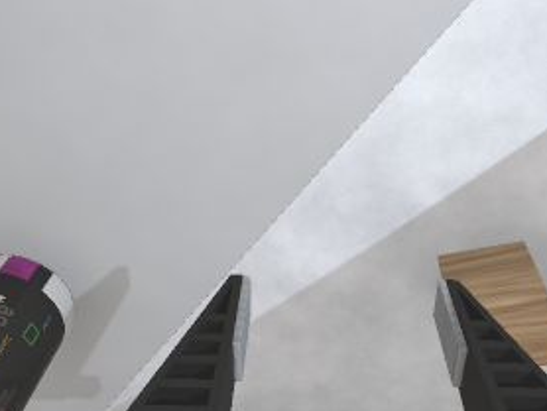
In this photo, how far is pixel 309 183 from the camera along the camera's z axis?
32.8 cm

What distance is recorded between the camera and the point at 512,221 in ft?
1.074

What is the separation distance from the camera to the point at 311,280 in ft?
1.197

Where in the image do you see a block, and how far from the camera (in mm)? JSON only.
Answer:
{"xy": [508, 293], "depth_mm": 302}

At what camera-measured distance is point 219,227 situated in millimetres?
351

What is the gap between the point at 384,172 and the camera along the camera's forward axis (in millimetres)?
319
